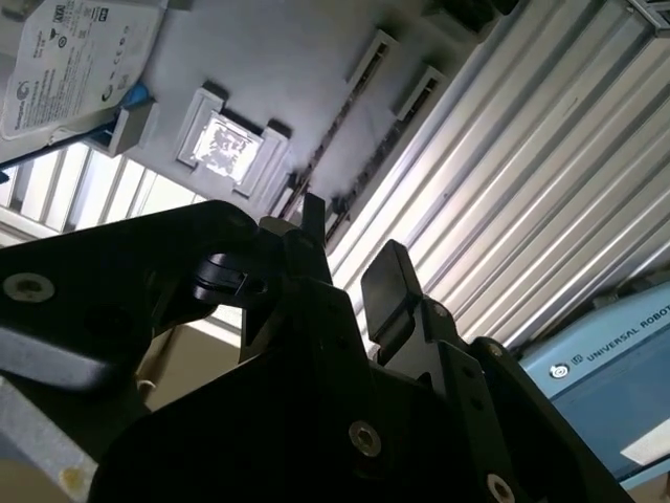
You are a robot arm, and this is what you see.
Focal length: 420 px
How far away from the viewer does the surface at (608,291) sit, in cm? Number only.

35.6

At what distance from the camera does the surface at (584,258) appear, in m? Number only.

0.339

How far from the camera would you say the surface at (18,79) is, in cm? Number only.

15.5

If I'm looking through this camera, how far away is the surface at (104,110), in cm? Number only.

23.3

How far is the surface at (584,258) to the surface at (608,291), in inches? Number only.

1.8

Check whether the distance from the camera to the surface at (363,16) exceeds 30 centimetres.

Nope.

